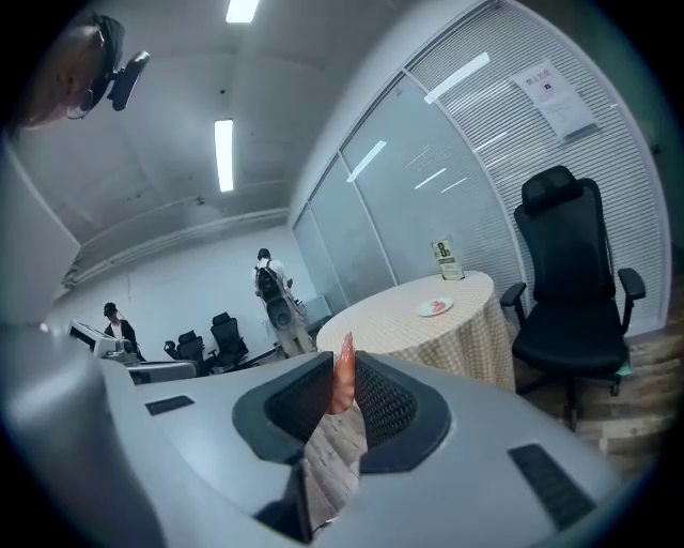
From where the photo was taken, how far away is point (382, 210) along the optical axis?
147.3 centimetres

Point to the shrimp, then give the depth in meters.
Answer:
(341,381), 0.103 meters

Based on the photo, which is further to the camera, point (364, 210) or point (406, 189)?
point (364, 210)

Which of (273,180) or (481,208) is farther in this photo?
(273,180)

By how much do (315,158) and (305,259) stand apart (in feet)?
6.33

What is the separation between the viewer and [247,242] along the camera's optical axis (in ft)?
9.84

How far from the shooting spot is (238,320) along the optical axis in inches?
105.00

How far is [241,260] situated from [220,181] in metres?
1.57

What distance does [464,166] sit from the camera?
80.2cm

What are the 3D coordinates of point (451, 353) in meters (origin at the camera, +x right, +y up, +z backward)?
(0.316, -0.233, -0.394)

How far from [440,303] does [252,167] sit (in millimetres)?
3458

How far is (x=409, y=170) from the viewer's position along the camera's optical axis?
1.11 metres

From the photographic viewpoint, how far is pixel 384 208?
4.748 feet

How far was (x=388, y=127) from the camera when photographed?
1088 millimetres

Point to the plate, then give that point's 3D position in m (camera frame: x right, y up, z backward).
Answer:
[433, 307], at (0.363, -0.136, -0.598)

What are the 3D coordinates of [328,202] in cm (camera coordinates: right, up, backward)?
(-20.0, 97.2, -210.2)

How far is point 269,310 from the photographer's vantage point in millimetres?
1937

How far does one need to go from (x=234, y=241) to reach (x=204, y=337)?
6.354 ft

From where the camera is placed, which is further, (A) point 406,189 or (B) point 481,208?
(A) point 406,189
